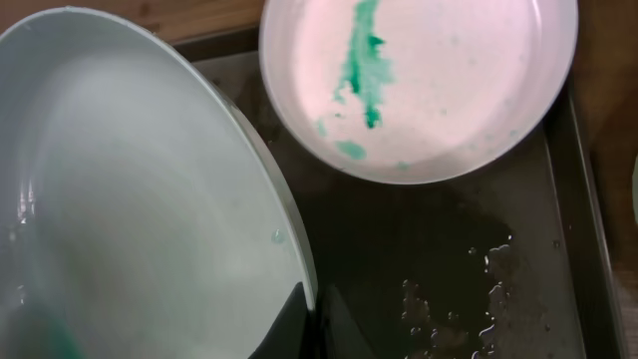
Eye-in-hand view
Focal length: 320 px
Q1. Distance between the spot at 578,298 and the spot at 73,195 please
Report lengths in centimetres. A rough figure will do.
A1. 28

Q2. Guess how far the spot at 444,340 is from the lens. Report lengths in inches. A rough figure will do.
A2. 8

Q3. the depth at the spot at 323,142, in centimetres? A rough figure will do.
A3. 22

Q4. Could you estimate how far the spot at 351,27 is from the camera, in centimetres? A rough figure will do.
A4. 22

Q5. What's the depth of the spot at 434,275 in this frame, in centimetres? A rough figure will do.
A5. 20

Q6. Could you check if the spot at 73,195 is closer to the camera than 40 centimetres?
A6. Yep.

